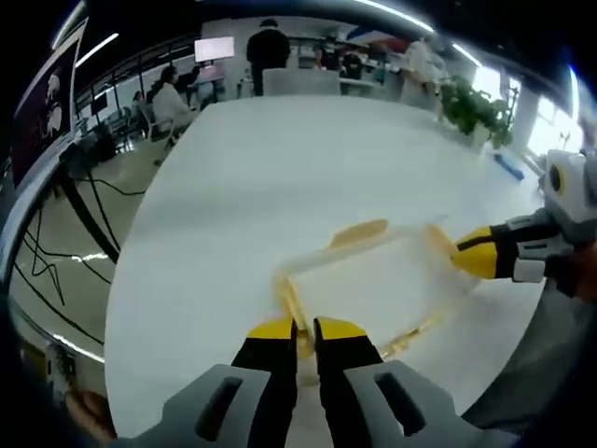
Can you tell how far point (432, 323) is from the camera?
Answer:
0.139 meters
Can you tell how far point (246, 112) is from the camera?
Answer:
0.614 meters
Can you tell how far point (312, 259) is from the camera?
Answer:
0.188 meters
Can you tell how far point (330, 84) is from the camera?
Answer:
0.885 meters
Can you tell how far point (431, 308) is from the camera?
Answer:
0.147 meters
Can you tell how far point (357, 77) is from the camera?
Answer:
2.774 meters
